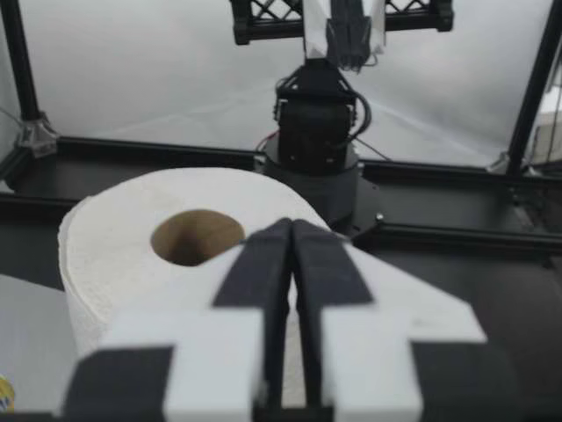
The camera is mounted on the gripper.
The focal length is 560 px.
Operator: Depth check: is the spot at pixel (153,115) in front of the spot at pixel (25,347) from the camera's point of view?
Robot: no
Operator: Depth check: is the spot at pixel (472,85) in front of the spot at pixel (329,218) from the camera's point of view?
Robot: no
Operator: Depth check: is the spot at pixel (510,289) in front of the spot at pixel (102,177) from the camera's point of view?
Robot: yes
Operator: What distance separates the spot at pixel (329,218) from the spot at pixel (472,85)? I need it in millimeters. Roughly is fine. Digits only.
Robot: 312
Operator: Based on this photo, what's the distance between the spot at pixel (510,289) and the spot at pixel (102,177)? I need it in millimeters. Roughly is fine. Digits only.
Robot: 507
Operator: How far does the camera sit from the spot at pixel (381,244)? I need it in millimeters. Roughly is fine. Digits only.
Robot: 645
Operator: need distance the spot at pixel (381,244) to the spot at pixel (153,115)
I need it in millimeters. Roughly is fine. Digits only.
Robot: 385
